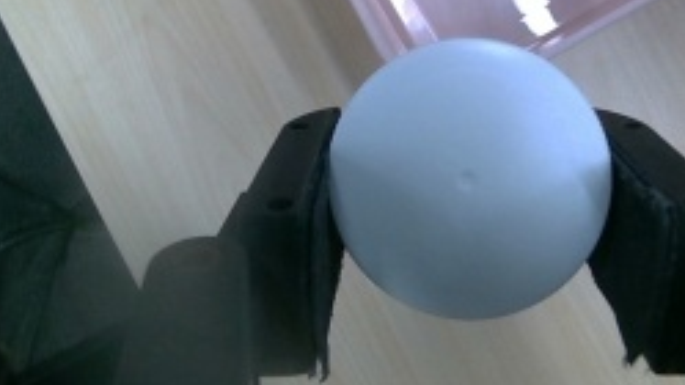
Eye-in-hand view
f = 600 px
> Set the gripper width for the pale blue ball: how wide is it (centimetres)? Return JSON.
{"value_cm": 4.0}
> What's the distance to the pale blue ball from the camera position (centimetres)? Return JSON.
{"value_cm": 8.2}
